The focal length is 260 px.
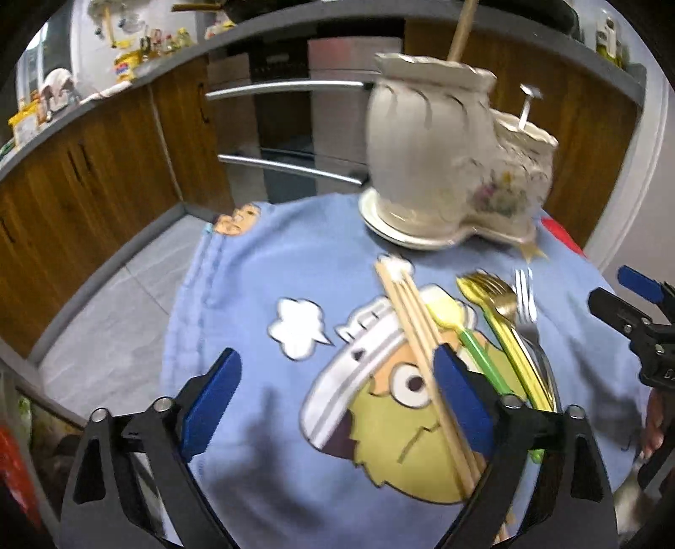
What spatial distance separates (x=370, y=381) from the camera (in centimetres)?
13.8

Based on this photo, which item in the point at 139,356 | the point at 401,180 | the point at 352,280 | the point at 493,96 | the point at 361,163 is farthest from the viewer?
the point at 139,356

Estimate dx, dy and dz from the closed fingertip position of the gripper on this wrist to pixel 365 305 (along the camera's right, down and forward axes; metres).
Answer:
(0.019, -0.017, 0.044)

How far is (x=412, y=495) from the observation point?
0.303ft

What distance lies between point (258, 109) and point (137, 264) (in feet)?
2.961

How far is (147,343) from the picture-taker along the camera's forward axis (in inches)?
27.03

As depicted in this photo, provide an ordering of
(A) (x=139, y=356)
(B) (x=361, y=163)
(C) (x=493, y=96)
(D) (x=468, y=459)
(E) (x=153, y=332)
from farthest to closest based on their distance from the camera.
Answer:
1. (E) (x=153, y=332)
2. (A) (x=139, y=356)
3. (B) (x=361, y=163)
4. (C) (x=493, y=96)
5. (D) (x=468, y=459)

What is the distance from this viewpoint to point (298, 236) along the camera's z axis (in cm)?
21.6

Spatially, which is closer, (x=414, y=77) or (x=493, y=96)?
(x=414, y=77)

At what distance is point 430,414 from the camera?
4.87 inches

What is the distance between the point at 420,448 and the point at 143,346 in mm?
911

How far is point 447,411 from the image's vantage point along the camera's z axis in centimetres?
12.3

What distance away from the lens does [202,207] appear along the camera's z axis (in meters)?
1.041

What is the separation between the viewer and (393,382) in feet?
0.452

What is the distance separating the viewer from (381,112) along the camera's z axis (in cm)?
14.0

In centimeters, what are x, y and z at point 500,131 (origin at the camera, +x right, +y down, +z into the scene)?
(12.0, -10.9, 14.2)

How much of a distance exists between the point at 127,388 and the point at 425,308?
895 millimetres

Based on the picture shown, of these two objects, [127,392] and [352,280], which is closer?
[352,280]

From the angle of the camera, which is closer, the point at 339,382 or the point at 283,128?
the point at 339,382

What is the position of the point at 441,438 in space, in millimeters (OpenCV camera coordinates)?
(56, 85, 113)

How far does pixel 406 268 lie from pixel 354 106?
41.2 centimetres

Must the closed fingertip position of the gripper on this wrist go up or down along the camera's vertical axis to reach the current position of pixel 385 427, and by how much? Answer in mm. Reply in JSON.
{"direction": "down", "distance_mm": 43}

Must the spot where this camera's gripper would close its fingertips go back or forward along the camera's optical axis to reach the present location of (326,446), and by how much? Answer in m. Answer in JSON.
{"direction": "back", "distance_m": 0.018}

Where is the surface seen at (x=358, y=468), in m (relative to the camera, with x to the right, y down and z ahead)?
(0.010, 0.094, 0.104)

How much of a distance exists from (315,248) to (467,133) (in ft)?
0.465

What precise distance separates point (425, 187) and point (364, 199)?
7.8cm

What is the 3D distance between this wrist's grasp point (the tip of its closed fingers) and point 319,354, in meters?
0.024
